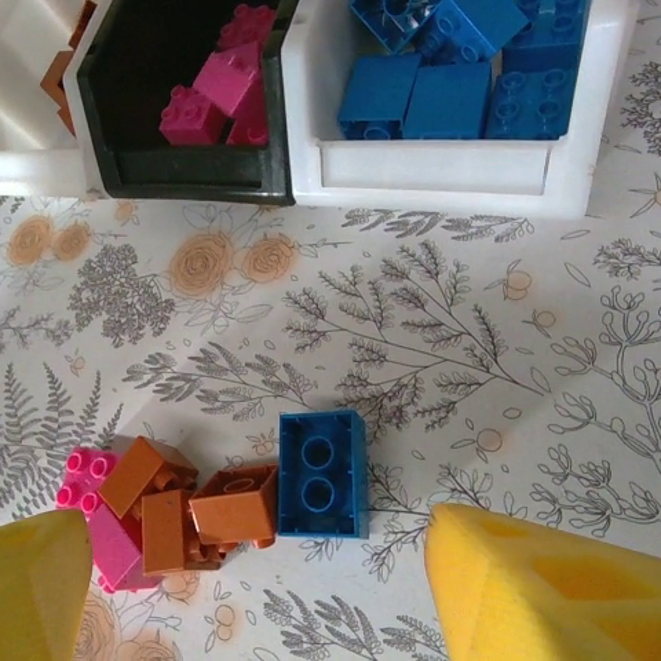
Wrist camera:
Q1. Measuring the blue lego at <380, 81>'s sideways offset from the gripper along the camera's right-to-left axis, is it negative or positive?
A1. Negative.

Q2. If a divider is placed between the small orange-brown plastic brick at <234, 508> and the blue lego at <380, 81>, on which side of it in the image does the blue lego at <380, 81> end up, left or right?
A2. Right.

